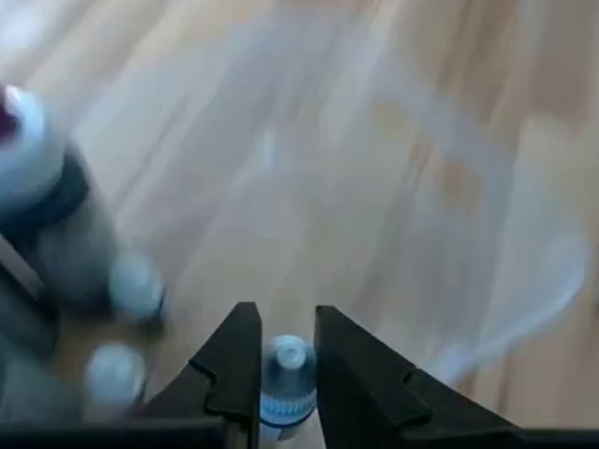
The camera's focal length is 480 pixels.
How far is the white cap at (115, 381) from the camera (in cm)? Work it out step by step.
True size ≈ 2.0 cm
Edge pixels: (83, 381), (144, 381)
Size in pixels = 144 − 83 = 61 px
Depth = focal length × true size / size in pixels = 480 × 2.0 / 61 = 15.7 cm
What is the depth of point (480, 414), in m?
0.062
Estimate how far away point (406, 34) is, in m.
0.305
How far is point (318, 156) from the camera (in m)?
0.256
